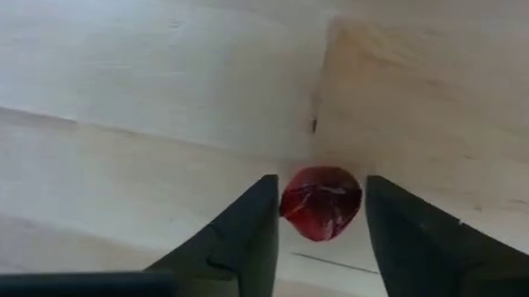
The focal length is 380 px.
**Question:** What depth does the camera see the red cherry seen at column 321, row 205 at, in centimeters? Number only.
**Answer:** 10.3

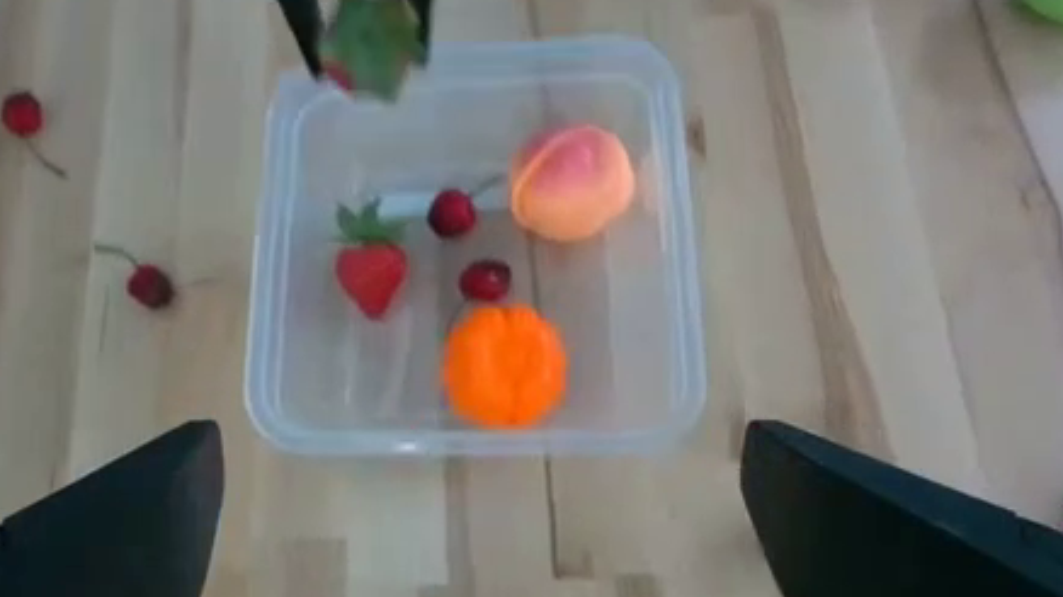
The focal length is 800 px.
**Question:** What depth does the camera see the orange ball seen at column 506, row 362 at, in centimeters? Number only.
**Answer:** 31.6

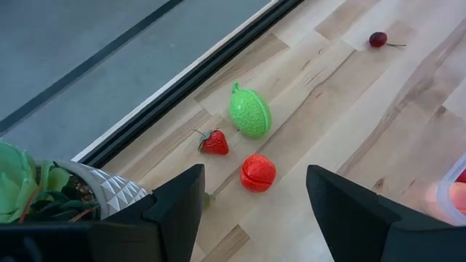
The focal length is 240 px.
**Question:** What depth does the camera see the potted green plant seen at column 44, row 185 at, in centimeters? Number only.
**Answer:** 16.7

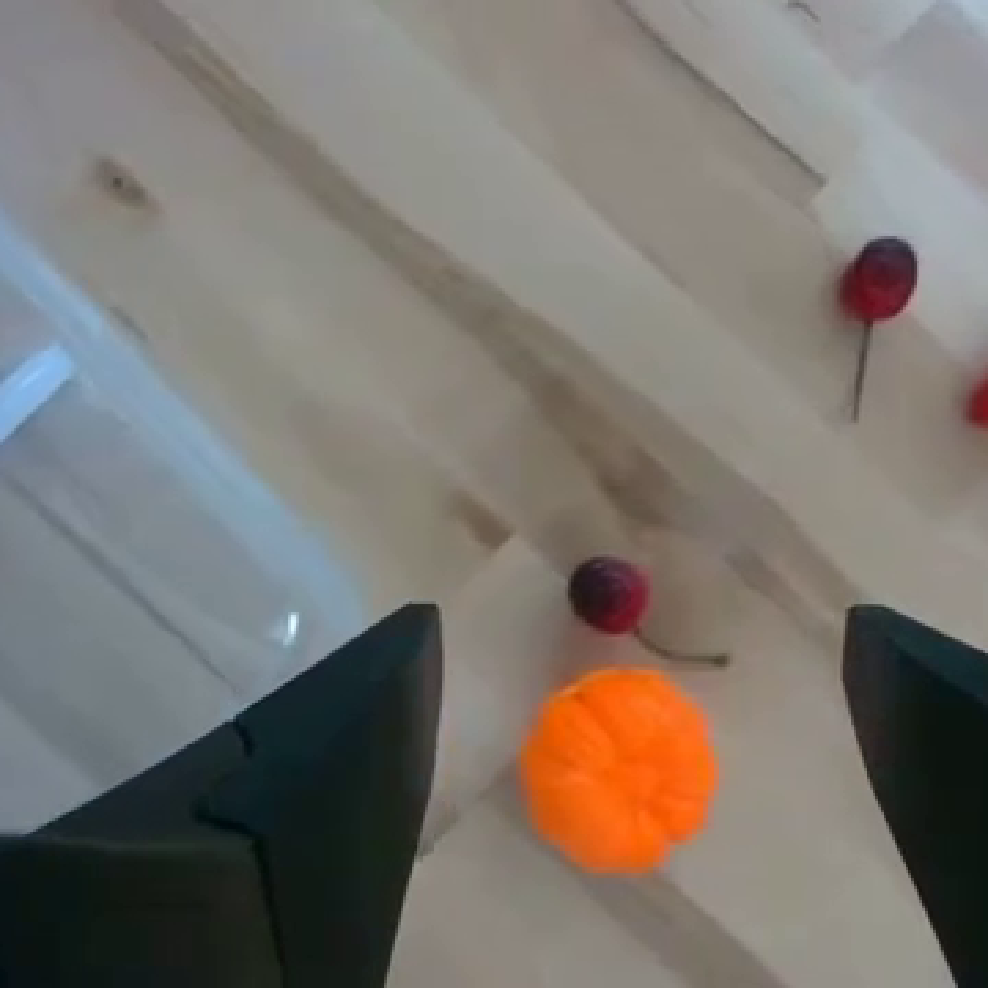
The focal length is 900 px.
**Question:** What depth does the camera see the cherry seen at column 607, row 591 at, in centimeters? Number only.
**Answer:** 24.4

